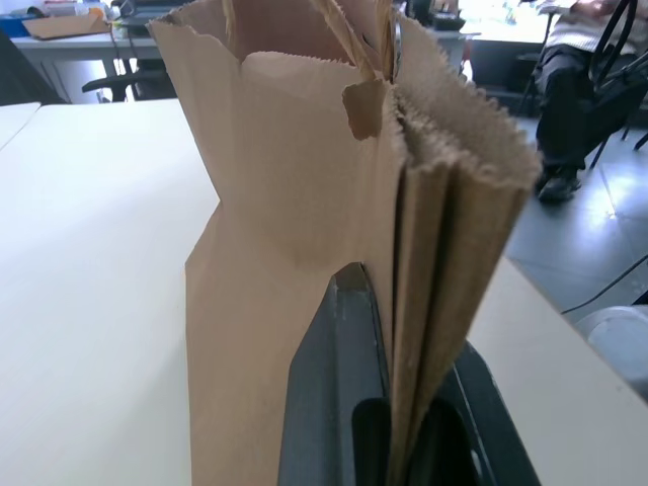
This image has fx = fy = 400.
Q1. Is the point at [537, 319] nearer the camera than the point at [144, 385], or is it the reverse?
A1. The closer one is the point at [144, 385].

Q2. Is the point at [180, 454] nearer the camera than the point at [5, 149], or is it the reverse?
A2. The closer one is the point at [180, 454].

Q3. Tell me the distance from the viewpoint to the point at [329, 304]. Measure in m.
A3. I'd say 0.071 m.

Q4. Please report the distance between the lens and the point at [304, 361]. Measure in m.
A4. Looks like 0.065 m.

